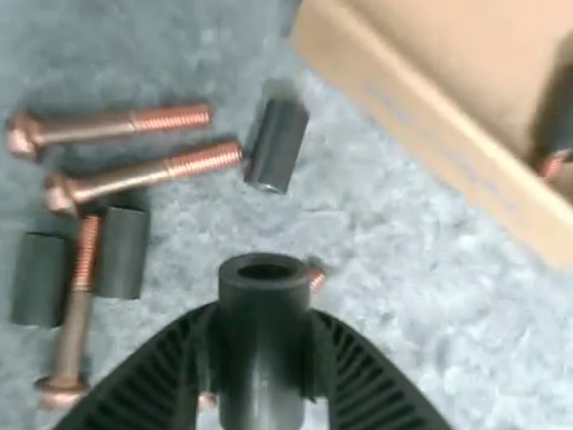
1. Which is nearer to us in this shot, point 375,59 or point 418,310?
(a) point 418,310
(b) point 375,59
(b)
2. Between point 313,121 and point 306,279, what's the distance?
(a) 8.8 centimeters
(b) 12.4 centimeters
(b)
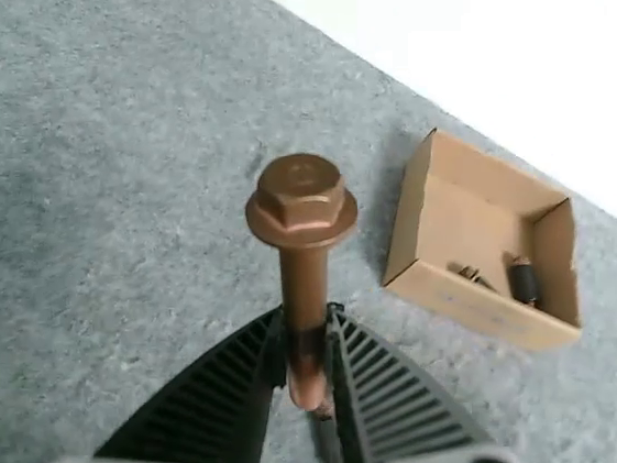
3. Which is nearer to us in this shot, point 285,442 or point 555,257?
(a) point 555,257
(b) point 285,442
(b)
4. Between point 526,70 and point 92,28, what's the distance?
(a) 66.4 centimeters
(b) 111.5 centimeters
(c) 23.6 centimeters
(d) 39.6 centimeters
(d)
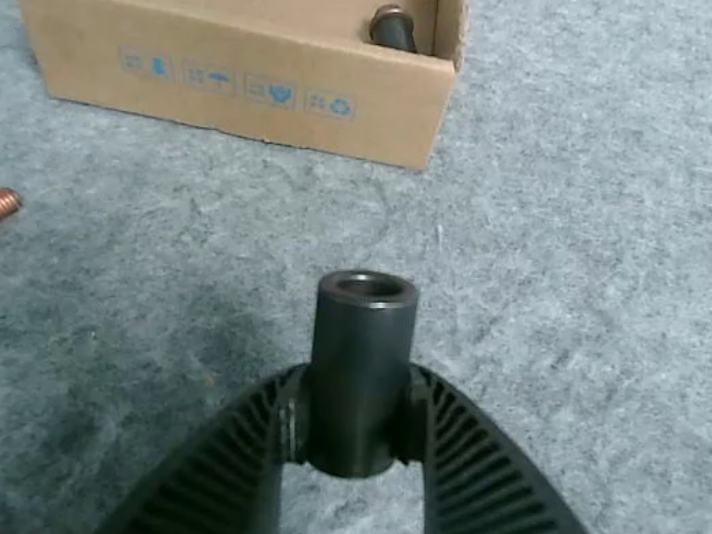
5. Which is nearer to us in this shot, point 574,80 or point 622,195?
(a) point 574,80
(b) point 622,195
(b)
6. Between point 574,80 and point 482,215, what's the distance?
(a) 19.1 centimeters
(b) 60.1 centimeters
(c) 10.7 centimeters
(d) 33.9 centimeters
(c)
